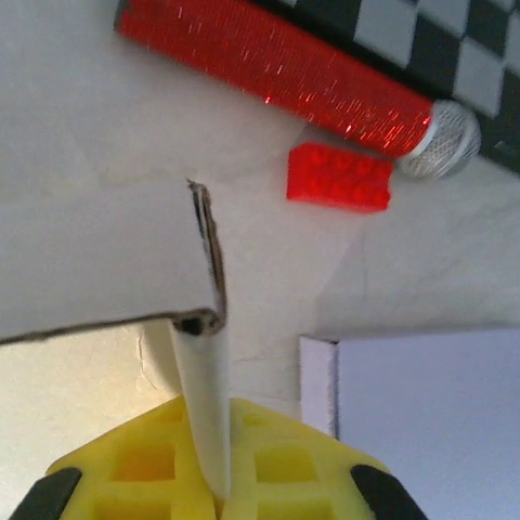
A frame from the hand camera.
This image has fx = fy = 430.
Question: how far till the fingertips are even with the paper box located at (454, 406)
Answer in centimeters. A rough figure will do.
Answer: The paper box located at (454, 406): 13 cm.

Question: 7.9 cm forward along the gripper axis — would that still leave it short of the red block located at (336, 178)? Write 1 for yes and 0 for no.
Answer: 1

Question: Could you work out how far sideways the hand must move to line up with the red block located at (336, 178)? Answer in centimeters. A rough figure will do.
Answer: Just about 7 cm to the right.

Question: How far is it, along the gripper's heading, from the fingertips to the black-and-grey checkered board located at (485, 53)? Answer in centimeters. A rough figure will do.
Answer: Around 24 cm forward.

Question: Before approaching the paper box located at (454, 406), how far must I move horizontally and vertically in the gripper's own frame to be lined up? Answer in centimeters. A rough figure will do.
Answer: The alignment correction needed for the paper box located at (454, 406) in the gripper's frame is 15 cm to the right and 12 cm down.

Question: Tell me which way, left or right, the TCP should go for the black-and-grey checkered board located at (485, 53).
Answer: Going by the photo, right.

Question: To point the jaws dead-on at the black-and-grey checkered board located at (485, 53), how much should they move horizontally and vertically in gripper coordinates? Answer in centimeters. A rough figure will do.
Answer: Move the gripper 18 cm to the right and 7 cm up.

